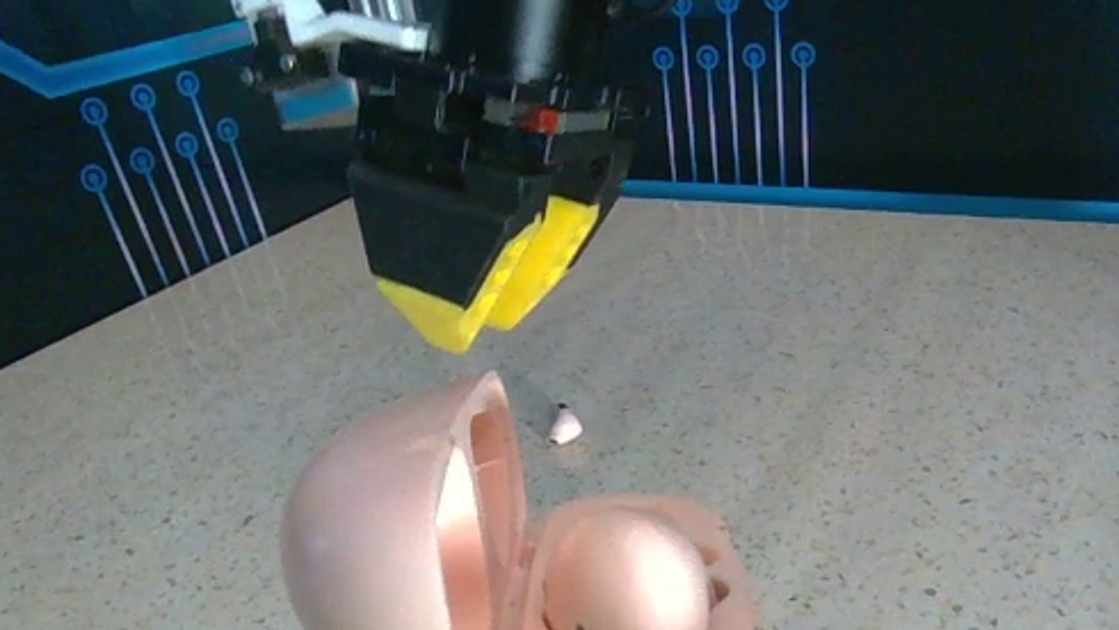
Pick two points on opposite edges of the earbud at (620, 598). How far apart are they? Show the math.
Actual size ~ 1.3 cm
Edges: (544, 598), (711, 598)
Size in the image = 711 - 544 = 167 px
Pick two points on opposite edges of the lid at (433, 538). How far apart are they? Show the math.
Actual size ~ 1.8 cm
Edges: (287, 515), (522, 552)
Size in the image = sqrt((522 - 287)**2 + (552 - 515)**2) = 238 px
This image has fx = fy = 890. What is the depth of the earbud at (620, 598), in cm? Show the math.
Depth = focal length * actual size / size in the image = 890 * 1.3 / 167 = 6.9 cm
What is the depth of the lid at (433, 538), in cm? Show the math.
Depth = focal length * actual size / size in the image = 890 * 1.8 / 238 = 6.7 cm
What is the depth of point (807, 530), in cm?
32.1
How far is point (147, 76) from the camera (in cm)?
60.2
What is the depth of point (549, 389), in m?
0.43
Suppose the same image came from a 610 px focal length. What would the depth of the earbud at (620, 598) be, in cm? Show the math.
Depth = focal length * actual size / size in the image = 610 * 1.3 / 167 = 4.7 cm
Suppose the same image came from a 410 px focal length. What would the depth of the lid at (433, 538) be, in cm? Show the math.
Depth = focal length * actual size / size in the image = 410 * 1.8 / 238 = 3.1 cm
